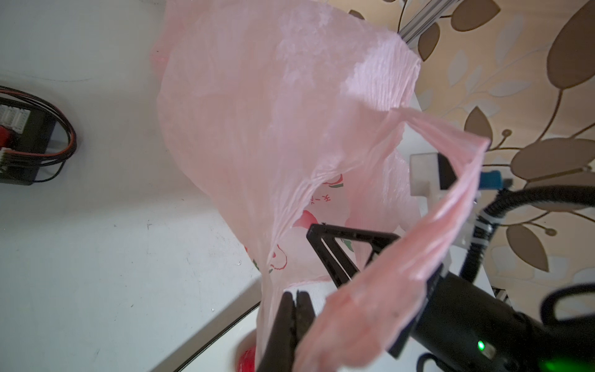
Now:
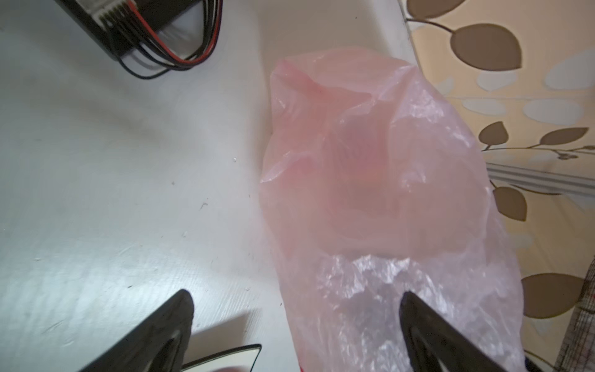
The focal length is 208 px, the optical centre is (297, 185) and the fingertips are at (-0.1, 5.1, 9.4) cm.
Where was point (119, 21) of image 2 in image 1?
[9, 162]
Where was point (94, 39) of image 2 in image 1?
[3, 181]
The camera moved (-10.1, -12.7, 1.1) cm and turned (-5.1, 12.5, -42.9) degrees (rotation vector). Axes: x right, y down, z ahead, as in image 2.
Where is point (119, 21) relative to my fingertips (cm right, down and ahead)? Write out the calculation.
In image 1: (9, 162)
Lens distortion: small
With the camera's turn undone = (9, 162) rotated by (5.1, -12.5, 42.9) degrees = (-43, -182)
Parallax in y = -182 - 21 = -203 px
Pixels from centre = -182 - 185 = -367 px
Depth = (focal length × move down - pixels from centre × move ahead) / parallax = (208 × (-12.7) - (-367) × 1.1) / (-203) = (-2641.6 - (-403.7)) / (-203) = -2237.9 / (-203) = 11.0 cm
Right of the camera ≈ -9.5 cm
Down from the camera ≈ -8.2 cm
Offset = (right, down, depth) - fingertips = (-9.5, -8.2, 11.0) - (-0.1, 5.1, 9.4) = (-9.4, -13.3, 1.6) cm
Is that point where the fingertips would close? no
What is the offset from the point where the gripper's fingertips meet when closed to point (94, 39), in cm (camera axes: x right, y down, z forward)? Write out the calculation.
In image 1: (3, 181)
Lens distortion: small
With the camera's turn undone = (3, 181) rotated by (5.1, -12.5, 42.9) degrees = (-73, -170)
Parallax in y = -170 - 39 = -209 px
Pixels from centre = -170 - 185 = -355 px
Depth = (focal length × move down - pixels from centre × move ahead) / parallax = (208 × (-12.7) - (-355) × 1.1) / (-209) = (-2641.6 - (-390.5)) / (-209) = -2251.1 / (-209) = 10.8 cm
Right of the camera ≈ -10.6 cm
Down from the camera ≈ -7.1 cm
Offset = (right, down, depth) - fingertips = (-10.6, -7.1, 10.8) - (-0.1, 5.1, 9.4) = (-10.5, -12.2, 1.4) cm
Is that point where the fingertips would close? no
